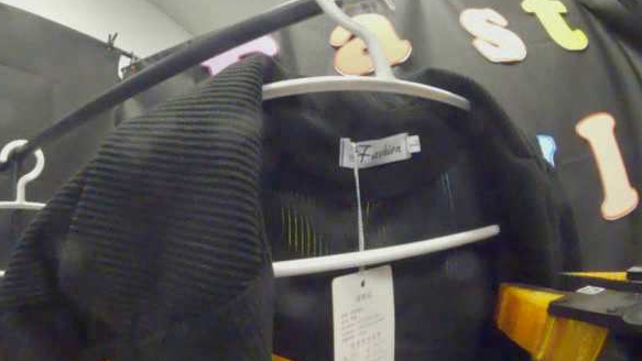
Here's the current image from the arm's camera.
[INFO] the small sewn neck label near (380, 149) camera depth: 20 cm.
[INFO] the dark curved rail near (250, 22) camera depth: 23 cm.
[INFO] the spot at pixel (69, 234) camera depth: 10 cm.
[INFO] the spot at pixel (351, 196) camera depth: 19 cm.
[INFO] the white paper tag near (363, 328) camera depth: 17 cm.
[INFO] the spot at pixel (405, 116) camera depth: 21 cm.
